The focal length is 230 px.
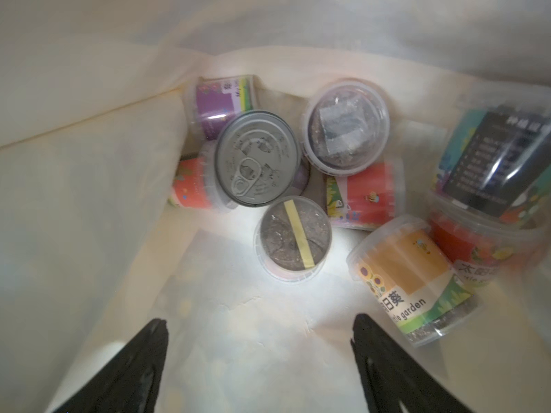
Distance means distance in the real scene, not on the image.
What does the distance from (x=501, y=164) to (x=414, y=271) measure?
0.250 ft

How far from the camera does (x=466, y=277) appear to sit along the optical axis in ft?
0.59

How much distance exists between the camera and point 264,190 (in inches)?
7.72

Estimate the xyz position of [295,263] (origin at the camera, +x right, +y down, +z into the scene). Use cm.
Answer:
(1.5, 4.1, 18.2)

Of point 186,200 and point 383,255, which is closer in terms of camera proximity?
point 383,255

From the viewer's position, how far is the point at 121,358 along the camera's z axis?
7.0 cm

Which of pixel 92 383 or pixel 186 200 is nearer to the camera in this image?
pixel 92 383

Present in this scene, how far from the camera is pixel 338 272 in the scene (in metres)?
0.23

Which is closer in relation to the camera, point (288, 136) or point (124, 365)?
point (124, 365)

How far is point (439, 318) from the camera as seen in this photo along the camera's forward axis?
15.7 cm

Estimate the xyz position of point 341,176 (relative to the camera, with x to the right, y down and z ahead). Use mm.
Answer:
(55, -24, 201)

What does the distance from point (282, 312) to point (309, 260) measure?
0.225 feet

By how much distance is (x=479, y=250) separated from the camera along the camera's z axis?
16.7 cm

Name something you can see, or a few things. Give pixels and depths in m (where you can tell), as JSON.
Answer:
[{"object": "strip jar", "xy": [292, 237], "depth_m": 0.186}, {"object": "orange jar", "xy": [410, 275], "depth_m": 0.166}, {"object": "ring-pull can", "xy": [256, 157]}, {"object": "dark-labelled jar", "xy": [510, 153], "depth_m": 0.132}, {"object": "purple jar", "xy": [219, 107], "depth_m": 0.215}]

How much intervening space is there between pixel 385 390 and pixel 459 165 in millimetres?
137

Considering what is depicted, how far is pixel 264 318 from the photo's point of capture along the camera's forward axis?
0.709 feet

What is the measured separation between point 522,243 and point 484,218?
2.7 centimetres

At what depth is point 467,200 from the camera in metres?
0.15
